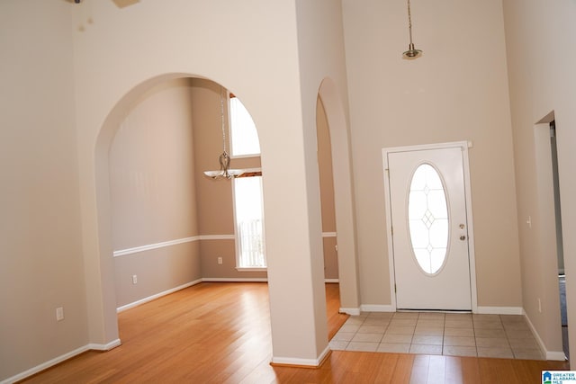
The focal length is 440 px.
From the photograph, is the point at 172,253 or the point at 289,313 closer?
the point at 289,313

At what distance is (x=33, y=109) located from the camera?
4.30 meters

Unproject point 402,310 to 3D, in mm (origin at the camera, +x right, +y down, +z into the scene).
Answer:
(1435, 1486, 5543)

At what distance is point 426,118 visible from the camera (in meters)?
5.45

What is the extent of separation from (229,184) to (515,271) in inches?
193

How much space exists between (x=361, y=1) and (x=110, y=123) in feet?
11.3

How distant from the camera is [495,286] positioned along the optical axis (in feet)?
17.1

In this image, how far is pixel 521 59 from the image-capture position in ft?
13.7

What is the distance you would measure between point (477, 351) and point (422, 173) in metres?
2.22

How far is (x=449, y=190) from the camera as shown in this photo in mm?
5371

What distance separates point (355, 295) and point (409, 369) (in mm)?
1774

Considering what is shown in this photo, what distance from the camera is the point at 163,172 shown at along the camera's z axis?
753 centimetres

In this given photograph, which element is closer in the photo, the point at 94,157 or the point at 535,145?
the point at 535,145

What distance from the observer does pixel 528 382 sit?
3.32 metres

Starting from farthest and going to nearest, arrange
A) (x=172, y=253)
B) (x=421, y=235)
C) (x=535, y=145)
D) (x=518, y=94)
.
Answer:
1. (x=172, y=253)
2. (x=421, y=235)
3. (x=518, y=94)
4. (x=535, y=145)

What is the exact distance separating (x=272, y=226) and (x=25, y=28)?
3051 millimetres

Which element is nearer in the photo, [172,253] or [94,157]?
[94,157]

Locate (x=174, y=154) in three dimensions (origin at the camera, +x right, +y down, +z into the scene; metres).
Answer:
(-2.01, -0.67, 7.82)

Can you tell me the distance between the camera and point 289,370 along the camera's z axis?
382 cm

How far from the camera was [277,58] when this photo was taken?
3.99 m

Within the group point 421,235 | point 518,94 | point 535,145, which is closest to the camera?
point 535,145

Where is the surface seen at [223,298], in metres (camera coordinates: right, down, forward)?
(-1.00, 1.65, 6.88)

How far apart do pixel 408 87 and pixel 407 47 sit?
0.50 meters
